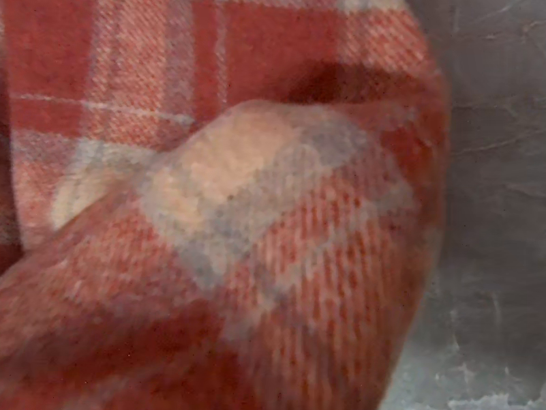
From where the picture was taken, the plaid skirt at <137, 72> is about 16.4 cm away.
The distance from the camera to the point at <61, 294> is 9.9 cm.
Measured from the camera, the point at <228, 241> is 8.9 cm away.
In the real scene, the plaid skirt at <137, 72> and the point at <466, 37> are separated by 12.4 cm, point to point.
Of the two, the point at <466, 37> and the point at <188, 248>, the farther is the point at <466, 37>.
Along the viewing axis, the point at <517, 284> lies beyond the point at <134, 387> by 7.7 cm.
